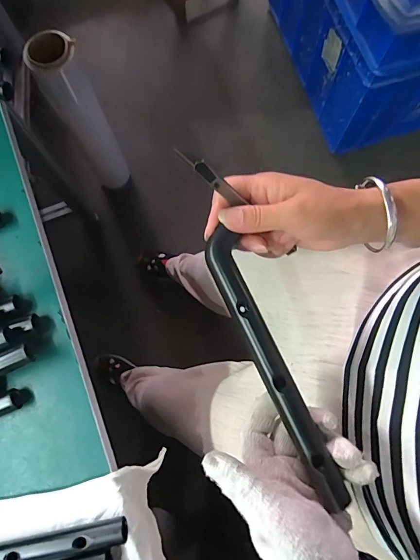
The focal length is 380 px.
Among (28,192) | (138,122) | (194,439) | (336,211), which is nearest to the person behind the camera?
(336,211)

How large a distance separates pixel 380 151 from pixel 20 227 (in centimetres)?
132.7

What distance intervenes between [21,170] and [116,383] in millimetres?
762

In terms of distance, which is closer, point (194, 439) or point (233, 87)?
point (194, 439)

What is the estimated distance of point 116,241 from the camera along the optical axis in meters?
1.194

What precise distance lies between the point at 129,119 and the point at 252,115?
0.426 m

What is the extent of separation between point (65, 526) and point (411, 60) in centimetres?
112.3

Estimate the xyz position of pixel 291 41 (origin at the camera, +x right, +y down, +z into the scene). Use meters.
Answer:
(0.291, -0.853, 1.349)

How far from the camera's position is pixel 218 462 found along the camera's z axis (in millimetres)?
275

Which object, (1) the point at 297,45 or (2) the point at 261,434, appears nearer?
(2) the point at 261,434

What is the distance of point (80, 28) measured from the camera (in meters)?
1.232

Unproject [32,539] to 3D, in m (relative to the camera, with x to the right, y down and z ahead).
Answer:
(-0.169, 0.247, 0.360)

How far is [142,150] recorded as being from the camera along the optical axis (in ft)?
4.310

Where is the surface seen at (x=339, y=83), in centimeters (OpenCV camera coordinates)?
(37.4, -57.0, 109.6)

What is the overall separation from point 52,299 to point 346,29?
3.312ft

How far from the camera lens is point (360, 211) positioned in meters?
0.296

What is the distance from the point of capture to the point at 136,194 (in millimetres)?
1273

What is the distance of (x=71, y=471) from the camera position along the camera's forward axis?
0.387m

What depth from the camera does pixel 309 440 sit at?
28.6cm

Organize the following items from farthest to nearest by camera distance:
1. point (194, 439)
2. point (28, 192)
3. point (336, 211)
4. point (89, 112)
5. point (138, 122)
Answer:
1. point (138, 122)
2. point (89, 112)
3. point (194, 439)
4. point (28, 192)
5. point (336, 211)

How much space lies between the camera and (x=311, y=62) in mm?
1243

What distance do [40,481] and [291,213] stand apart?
1.179 ft

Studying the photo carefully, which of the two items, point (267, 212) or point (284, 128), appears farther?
point (284, 128)
